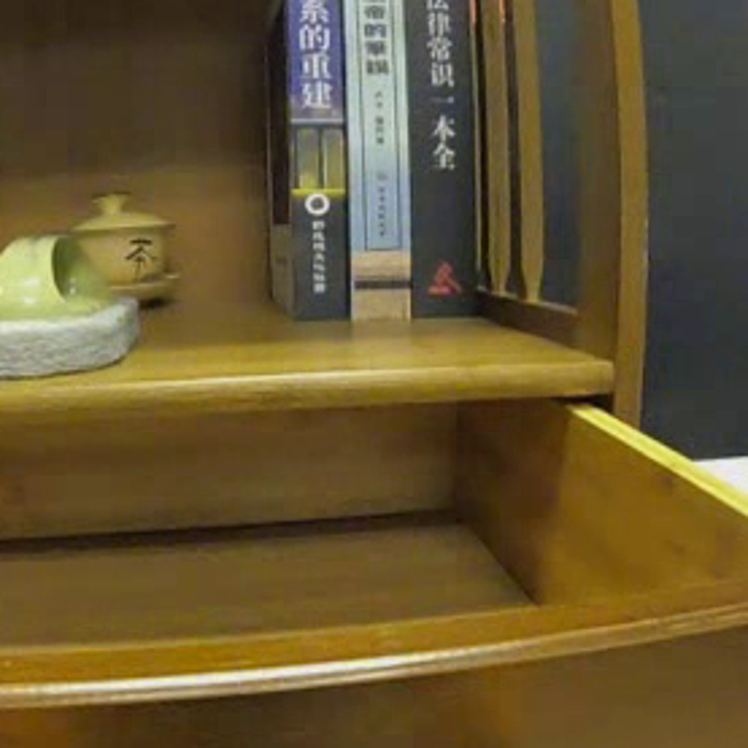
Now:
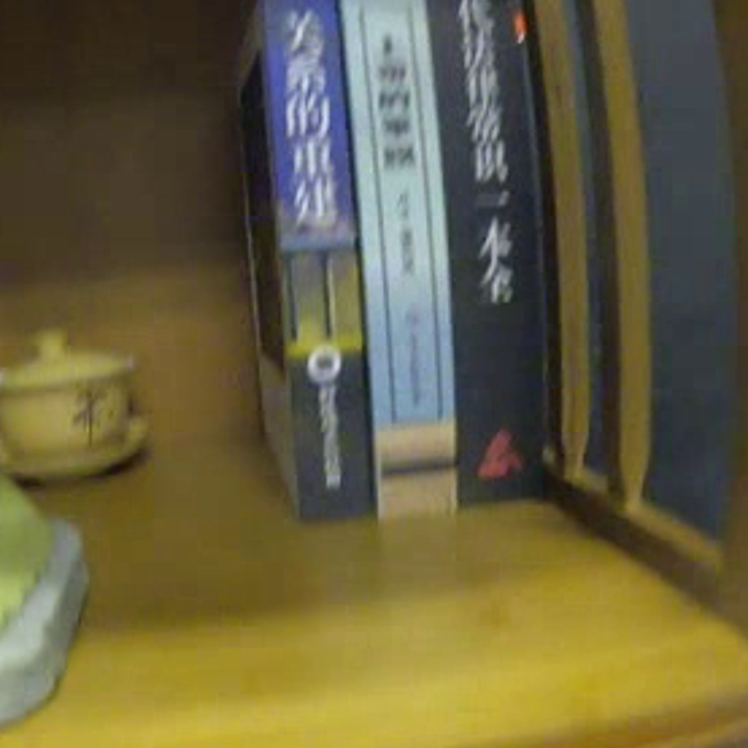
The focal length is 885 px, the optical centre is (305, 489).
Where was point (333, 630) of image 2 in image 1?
[307, 346]
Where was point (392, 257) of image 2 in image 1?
[369, 134]
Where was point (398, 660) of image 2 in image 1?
[347, 352]
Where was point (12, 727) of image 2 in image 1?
[92, 371]
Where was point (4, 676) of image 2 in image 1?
[92, 334]
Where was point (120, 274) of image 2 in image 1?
[168, 166]
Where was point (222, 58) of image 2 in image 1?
[257, 5]
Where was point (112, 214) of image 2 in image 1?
[164, 122]
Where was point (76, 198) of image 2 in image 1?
[137, 108]
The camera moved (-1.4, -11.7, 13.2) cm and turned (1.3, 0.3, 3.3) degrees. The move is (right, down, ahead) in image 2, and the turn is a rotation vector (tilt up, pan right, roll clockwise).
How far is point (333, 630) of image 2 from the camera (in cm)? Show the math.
In image 1: (307, 346)
Lens distortion: too large to triangulate
Depth ≈ 27.3 cm
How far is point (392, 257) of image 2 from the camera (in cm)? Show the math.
In image 1: (369, 134)
Lens distortion: too large to triangulate
Depth ≈ 34.3 cm
